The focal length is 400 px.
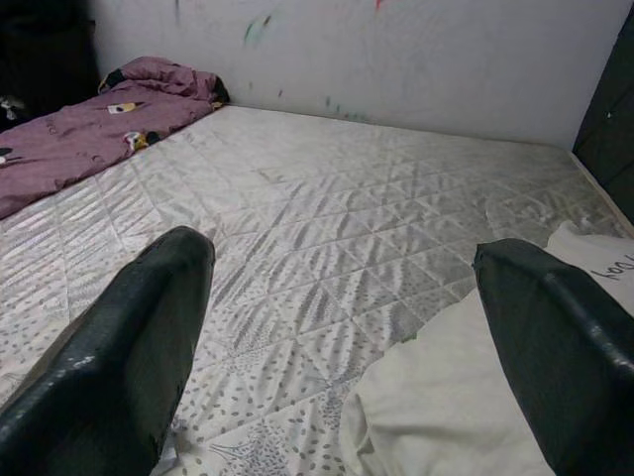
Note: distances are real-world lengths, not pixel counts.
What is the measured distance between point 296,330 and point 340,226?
0.996ft

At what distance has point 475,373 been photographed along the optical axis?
15.00 inches

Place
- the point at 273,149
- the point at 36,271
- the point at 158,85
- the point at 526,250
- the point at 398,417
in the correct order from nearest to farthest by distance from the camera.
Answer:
the point at 526,250, the point at 398,417, the point at 36,271, the point at 273,149, the point at 158,85

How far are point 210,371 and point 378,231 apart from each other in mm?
447

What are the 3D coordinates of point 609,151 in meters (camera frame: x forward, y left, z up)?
(1.049, -0.763, 0.220)

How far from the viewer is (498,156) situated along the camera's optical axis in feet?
3.999

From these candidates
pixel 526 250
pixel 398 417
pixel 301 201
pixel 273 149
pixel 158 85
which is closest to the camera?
pixel 526 250

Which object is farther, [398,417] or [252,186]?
[252,186]

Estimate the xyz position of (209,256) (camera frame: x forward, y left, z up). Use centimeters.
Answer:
(9.8, 2.6, -0.5)

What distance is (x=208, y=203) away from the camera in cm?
90.0

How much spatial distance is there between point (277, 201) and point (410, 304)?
404mm

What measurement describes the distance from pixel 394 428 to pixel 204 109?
1301 millimetres

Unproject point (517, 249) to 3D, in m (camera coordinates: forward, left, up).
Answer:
(0.092, -0.046, -0.003)

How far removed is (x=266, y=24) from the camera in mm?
1390

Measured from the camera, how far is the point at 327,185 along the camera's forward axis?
1.001m

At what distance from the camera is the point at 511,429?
1.082ft

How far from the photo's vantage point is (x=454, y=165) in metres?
1.148

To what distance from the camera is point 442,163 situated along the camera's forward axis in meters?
1.158

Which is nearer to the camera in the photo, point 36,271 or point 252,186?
point 36,271

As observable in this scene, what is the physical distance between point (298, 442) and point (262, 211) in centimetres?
52.0

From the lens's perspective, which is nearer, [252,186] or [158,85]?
[252,186]

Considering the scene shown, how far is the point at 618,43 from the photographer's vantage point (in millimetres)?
1111

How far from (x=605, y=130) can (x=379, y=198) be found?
0.676 m
